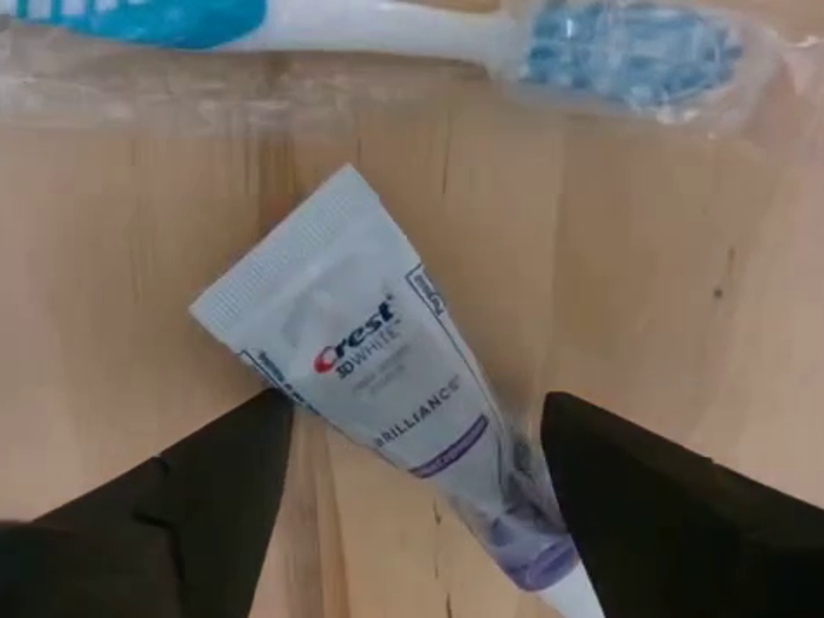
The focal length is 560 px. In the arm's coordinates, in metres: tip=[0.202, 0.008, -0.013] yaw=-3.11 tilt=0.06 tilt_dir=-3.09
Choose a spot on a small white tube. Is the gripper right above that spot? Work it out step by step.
Small white tube: pixel (383, 407)
Where the gripper would land: (429, 410)
Offset right in the picture ~ -0.010 m
Offset up in the picture ~ 0.008 m
Picture right, in the arm's axes = (cos(yaw), sin(yaw)) = (cos(-3.11), sin(-3.11)) = (-1.000, -0.032)
Picture up, in the arm's axes = (-sin(yaw), cos(yaw)) = (0.032, -1.000)
Move = offset right * picture right + offset up * picture up = -0.010 * (-1.000, -0.032) + 0.008 * (0.032, -1.000) = (0.010, -0.008) m
Target = tip + move = (0.202, 0.008) + (0.010, -0.008) = (0.212, 0.000) m
Distance to move = sqrt(0.010**2 + (-0.008)**2) = 0.013 m
Lined up (within 0.02 m)? 0.013 < 0.02, so yes
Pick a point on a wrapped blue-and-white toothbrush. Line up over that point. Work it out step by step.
Wrapped blue-and-white toothbrush: pixel (343, 26)
Where the gripper would land: (429, 410)
Offset right in the picture ~ -0.015 m
Offset up in the picture ~ 0.067 m
Picture right, in the arm's axes = (cos(yaw), sin(yaw)) = (cos(-3.11), sin(-3.11)) = (-1.000, -0.032)
Picture up, in the arm's axes = (-sin(yaw), cos(yaw)) = (0.032, -1.000)
Move = offset right * picture right + offset up * picture up = -0.015 * (-1.000, -0.032) + 0.067 * (0.032, -1.000) = (0.017, -0.067) m
Target = tip + move = (0.202, 0.008) + (0.017, -0.067) = (0.219, -0.059) m
Distance to move = sqrt(0.017**2 + (-0.067)**2) = 0.069 m
Lined up to begin with (within 0.02 m)? 0.069 >= 0.02, so no
